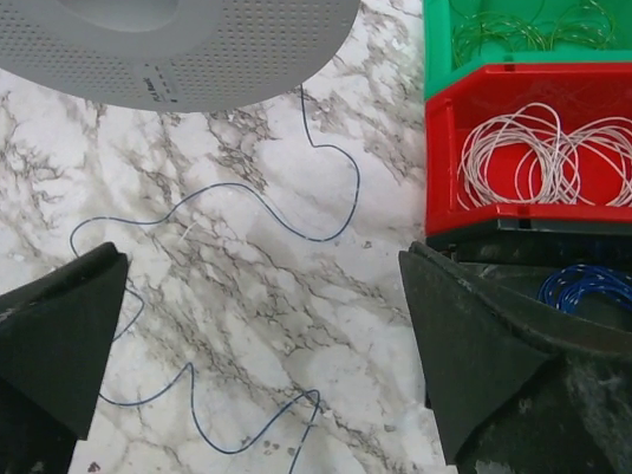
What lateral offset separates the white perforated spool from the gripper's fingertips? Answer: That's 0.02m left.
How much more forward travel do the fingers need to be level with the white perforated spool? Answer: 0.09m along the approach axis.
